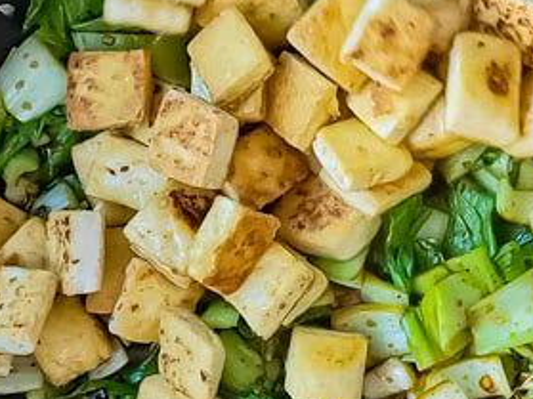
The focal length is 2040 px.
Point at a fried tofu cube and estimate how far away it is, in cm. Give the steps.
Position in the image: (484, 88)
Opposite edges: (480, 35), (490, 144)
Apparent span = √((490 - 480)² + (144 - 35)²) = 109 px
Real span ≈ 3.5 cm
Depth = focal length · real span / apparent span = 2040 · 3.5 / 109 = 65.5 cm
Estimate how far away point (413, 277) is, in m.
0.695
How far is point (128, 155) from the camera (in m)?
0.682
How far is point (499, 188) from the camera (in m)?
0.682
